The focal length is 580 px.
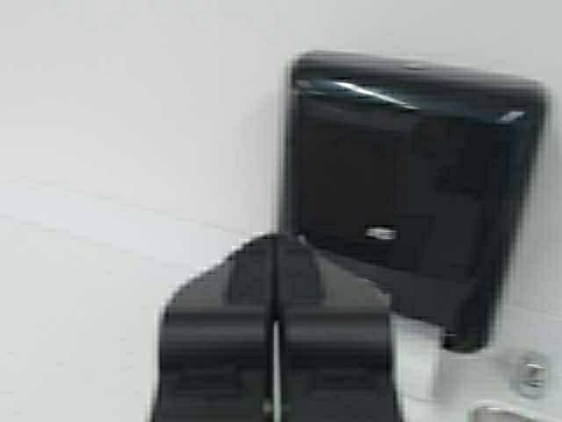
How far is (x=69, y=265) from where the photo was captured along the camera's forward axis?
1.017 meters

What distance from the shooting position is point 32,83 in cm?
103.1

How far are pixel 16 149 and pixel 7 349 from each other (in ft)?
1.499

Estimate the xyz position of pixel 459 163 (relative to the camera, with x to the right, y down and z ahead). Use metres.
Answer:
(0.190, -0.069, 0.630)

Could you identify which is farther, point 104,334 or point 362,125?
point 104,334

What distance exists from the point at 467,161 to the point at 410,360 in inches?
9.94

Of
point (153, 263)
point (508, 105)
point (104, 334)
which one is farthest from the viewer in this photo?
point (153, 263)

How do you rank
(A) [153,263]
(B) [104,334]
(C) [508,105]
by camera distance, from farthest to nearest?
(A) [153,263] → (B) [104,334] → (C) [508,105]

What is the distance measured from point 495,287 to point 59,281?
679 mm

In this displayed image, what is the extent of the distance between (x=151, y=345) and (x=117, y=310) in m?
0.113

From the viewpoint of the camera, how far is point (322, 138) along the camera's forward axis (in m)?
0.675

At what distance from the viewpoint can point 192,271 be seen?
3.376 ft

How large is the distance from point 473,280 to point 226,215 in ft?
1.422

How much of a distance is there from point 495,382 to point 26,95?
3.000ft

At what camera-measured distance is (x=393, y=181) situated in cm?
65.9

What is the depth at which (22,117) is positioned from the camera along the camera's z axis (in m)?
1.068

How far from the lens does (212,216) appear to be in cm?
97.6

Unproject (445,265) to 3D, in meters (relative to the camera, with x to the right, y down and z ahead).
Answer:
(0.187, 0.043, 0.674)

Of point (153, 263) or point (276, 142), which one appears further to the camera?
point (153, 263)

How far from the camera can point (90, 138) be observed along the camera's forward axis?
1.023m

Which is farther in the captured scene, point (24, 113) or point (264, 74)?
point (24, 113)

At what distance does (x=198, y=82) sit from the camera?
895mm

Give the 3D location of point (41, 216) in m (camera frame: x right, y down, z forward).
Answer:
(-0.472, -0.022, 1.138)
